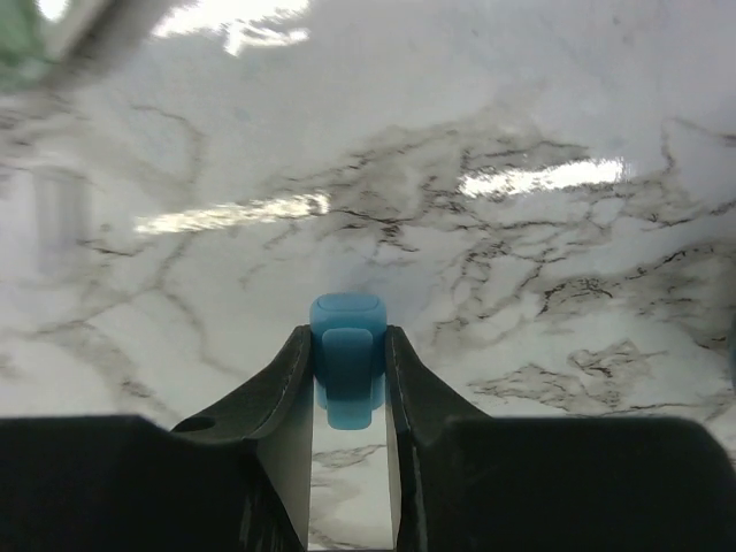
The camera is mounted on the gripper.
camera-to-point (5, 145) distance:
0.151 m
distance from camera to point (246, 331):
0.182 m
Euclidean distance point (5, 145) to point (478, 337):
0.181 m
direct distance point (15, 152)–point (286, 240):
0.096 m
